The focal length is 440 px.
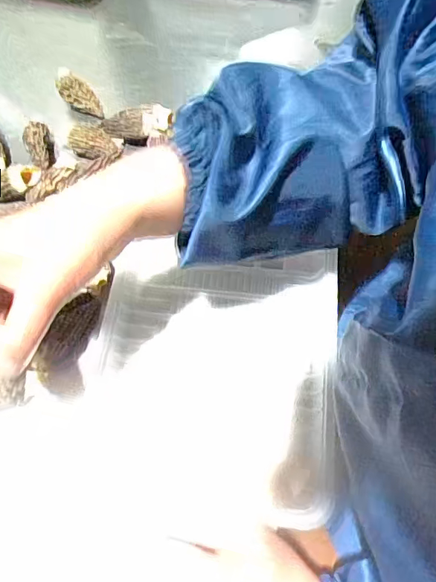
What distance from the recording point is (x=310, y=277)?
0.422 meters

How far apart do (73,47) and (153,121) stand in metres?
0.210

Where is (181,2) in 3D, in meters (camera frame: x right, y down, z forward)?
(-0.053, -0.424, 0.645)

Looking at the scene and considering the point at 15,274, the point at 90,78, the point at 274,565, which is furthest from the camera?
the point at 90,78

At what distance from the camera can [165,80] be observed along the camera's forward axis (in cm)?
57.2

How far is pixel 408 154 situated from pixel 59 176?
1.161 feet

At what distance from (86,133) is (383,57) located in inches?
13.37

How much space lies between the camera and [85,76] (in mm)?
563

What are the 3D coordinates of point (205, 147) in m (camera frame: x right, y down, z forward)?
(-0.008, -0.088, 0.271)

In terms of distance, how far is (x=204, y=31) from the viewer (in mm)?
663

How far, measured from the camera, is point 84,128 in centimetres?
50.1

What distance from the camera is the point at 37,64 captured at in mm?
566

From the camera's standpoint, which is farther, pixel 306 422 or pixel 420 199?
pixel 306 422

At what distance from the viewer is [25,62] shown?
56.6cm

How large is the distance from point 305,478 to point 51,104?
51.4cm

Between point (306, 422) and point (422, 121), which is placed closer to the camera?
point (422, 121)

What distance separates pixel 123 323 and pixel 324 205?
0.722 feet

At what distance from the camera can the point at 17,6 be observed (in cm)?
61.9

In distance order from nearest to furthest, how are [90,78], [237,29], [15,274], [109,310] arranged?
1. [15,274]
2. [109,310]
3. [90,78]
4. [237,29]

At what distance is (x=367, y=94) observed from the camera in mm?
273

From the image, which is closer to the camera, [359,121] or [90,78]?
[359,121]

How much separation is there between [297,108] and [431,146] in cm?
8.7

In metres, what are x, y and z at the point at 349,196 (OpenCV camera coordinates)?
(0.089, -0.064, 0.296)
